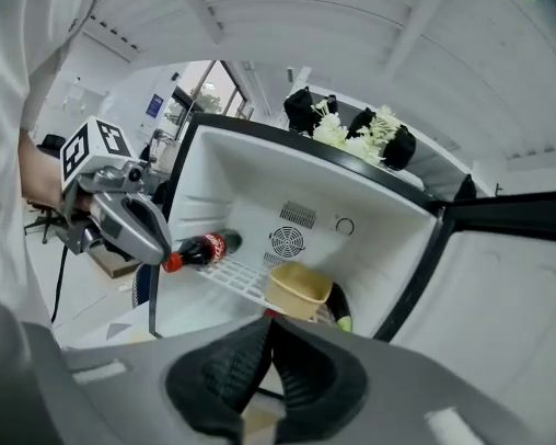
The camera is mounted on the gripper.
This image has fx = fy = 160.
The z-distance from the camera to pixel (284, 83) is 177.1 in.
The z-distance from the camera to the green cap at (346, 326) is 10.1 in.
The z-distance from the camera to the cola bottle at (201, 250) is 10.6 in.
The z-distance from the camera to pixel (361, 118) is 29.8 in.
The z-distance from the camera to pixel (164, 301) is 11.0 in.
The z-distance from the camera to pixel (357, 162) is 7.8 in.
